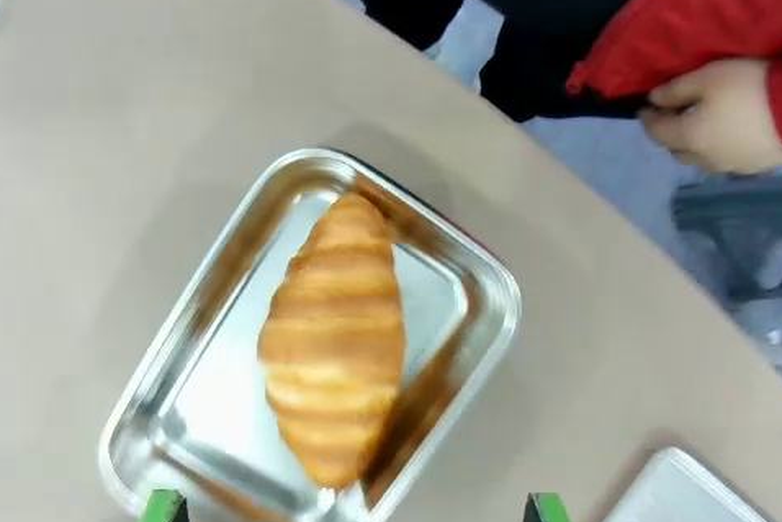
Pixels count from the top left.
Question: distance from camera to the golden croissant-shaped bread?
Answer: About 255mm from the camera.

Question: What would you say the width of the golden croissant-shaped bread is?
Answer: roughly 64mm

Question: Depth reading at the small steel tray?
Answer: Its depth is about 302mm.

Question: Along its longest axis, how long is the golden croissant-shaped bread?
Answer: It measures roughly 121mm.

